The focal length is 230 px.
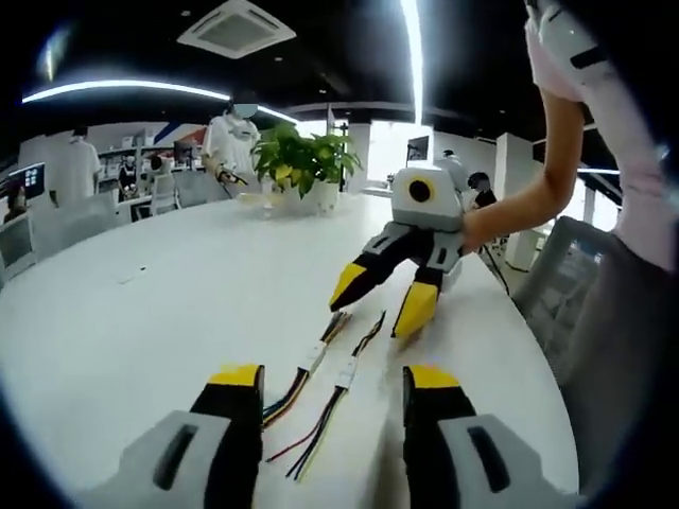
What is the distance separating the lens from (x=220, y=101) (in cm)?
341.0

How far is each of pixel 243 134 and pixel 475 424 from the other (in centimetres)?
159.1

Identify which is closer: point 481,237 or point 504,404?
point 504,404

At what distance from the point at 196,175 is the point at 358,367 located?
2.67 m

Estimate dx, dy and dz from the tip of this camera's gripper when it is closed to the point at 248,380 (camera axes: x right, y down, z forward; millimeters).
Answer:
(-36, 0, -42)

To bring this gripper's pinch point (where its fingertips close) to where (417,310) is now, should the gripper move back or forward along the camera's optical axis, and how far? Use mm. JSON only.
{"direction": "forward", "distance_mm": 28}

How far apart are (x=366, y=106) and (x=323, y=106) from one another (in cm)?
102.2

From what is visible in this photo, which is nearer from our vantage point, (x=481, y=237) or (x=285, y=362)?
(x=285, y=362)

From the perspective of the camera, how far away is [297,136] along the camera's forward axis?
0.63m

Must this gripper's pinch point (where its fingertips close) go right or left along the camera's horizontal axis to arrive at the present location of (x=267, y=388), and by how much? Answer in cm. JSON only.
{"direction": "left", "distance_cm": 4.7}

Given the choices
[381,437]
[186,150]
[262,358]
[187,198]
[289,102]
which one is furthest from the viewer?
[289,102]

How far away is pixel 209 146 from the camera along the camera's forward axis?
1.10m

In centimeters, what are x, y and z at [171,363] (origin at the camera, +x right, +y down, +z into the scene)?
(-14.0, 8.4, 13.6)

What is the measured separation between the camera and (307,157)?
2.119ft

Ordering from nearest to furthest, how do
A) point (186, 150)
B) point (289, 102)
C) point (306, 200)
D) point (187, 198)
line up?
point (306, 200)
point (187, 198)
point (186, 150)
point (289, 102)

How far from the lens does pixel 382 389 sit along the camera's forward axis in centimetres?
14.5

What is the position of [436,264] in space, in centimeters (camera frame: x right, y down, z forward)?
(8.6, 0.1, 18.1)

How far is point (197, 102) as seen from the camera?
3.20 metres

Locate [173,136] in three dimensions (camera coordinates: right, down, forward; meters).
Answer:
(-4.083, -3.174, 3.757)

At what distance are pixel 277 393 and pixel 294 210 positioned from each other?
65.6 cm

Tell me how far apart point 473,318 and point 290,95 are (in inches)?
207.34

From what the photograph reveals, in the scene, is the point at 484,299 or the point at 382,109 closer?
the point at 484,299

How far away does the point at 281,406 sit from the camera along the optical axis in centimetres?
12.4

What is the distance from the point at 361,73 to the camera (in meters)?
2.75

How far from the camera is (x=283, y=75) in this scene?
9.360 feet

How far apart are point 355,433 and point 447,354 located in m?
0.12

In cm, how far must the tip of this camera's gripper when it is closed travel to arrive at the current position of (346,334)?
8.3
